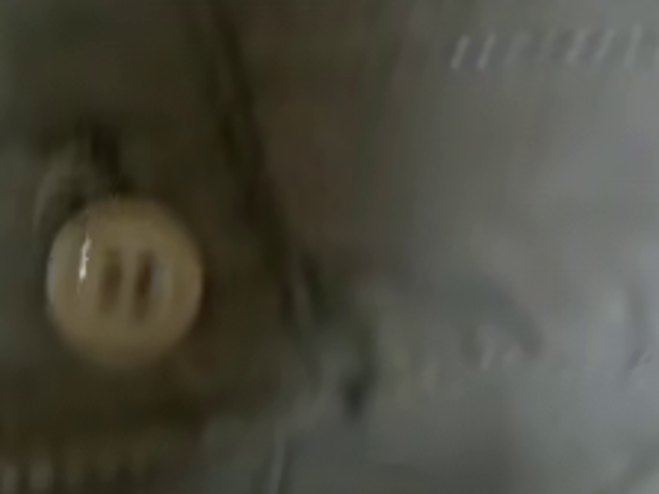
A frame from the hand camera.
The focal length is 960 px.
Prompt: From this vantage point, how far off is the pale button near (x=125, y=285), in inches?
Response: 4.4

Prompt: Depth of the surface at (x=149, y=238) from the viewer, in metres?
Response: 0.112

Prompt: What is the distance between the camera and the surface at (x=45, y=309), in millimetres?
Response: 115

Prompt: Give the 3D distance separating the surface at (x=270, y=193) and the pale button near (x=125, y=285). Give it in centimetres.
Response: 1.9

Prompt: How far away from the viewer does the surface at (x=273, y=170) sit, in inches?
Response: 4.5

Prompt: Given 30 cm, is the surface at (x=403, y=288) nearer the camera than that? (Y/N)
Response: Y

